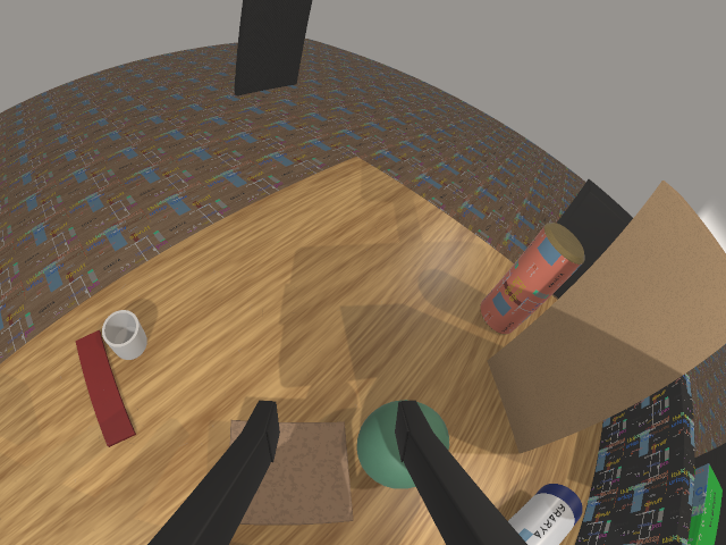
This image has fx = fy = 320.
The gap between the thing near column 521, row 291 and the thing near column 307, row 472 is 20.6 cm.
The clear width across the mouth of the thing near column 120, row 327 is 3.0 cm.
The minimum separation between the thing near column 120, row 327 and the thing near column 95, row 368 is 0.8 cm.
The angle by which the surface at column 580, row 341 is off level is 90°.
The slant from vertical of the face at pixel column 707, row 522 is 89°.
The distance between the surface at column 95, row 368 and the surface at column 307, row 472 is 19.4 cm.
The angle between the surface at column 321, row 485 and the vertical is 90°.
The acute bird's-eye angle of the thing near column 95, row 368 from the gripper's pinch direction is 52°.
